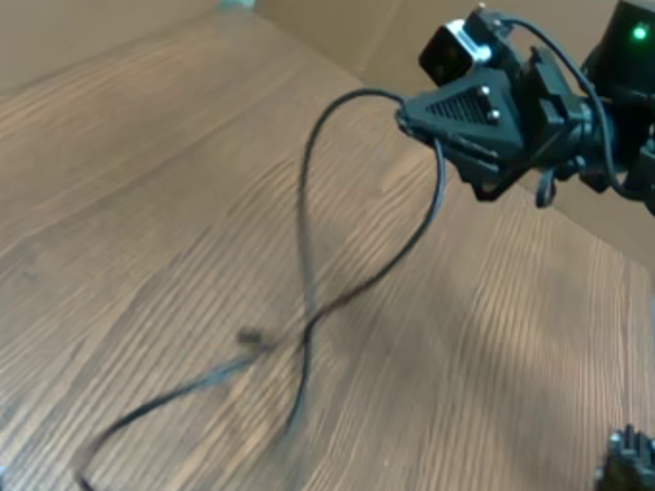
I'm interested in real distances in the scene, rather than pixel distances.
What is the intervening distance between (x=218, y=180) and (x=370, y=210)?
0.645 ft

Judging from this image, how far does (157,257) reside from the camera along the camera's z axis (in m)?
0.58

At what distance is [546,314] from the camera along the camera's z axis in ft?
2.59

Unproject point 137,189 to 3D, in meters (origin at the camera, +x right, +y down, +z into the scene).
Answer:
(-0.192, -0.056, 0.627)

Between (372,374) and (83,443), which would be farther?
(372,374)

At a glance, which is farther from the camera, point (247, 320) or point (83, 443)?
point (247, 320)

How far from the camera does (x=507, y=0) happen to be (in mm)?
894

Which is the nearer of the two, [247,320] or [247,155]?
[247,320]

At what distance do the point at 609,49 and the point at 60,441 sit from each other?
46.6 cm

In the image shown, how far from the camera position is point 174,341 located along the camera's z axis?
521 mm

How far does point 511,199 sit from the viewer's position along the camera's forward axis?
965 mm

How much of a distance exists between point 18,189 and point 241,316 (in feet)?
0.77

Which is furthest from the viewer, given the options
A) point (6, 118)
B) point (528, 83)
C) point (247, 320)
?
point (6, 118)

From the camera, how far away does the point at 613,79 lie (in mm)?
438

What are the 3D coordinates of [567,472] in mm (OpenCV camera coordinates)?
(234, 223, 615)

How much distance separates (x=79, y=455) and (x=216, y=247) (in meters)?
0.25

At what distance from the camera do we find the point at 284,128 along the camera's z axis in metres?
0.83

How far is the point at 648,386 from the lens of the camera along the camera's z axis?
0.78m

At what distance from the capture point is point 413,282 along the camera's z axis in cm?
71.8

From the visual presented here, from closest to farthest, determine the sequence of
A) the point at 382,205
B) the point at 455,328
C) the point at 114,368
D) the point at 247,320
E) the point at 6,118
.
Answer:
the point at 114,368
the point at 247,320
the point at 6,118
the point at 455,328
the point at 382,205

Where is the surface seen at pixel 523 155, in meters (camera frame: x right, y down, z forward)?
(0.128, -0.059, 0.417)

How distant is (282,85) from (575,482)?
627 mm

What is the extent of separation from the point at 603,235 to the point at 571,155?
0.63 metres
